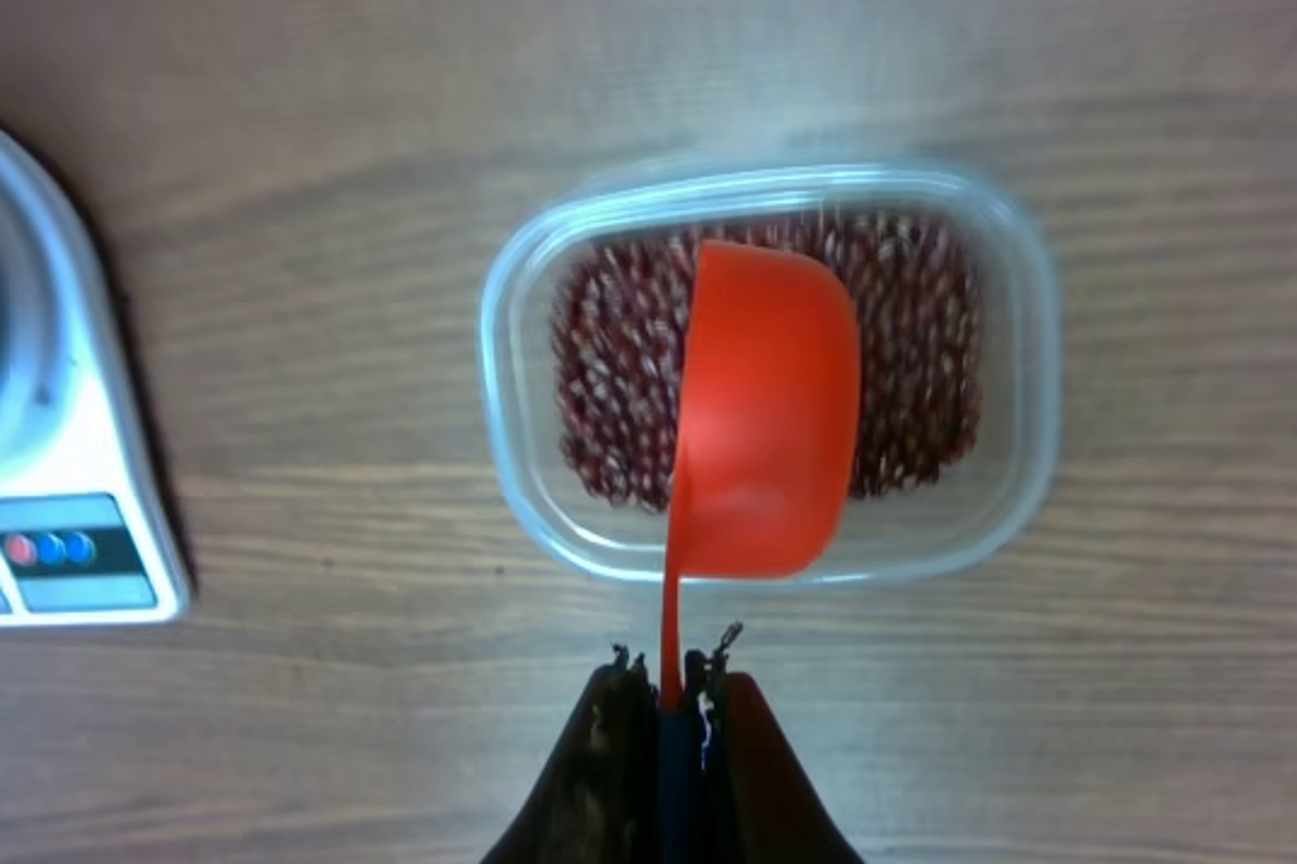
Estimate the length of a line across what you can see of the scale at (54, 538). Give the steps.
Physical size ≈ 18.5 cm
Edge pixels: (60, 189), (60, 623)
Size in the image = 623 - 189 = 434 px
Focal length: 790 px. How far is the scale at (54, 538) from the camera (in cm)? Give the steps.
Depth = focal length × physical size / size in the image = 790 × 18.5 / 434 = 33.7 cm
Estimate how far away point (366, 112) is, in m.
0.286
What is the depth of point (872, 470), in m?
0.256
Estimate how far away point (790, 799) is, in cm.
6.3
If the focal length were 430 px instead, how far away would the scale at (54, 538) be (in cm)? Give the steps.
Depth = focal length × physical size / size in the image = 430 × 18.5 / 434 = 18.3 cm
